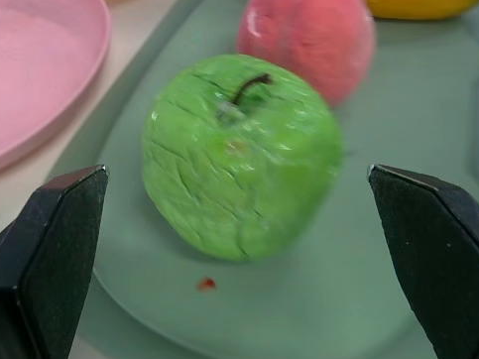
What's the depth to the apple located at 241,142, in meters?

0.121 meters

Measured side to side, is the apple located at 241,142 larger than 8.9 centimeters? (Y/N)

N

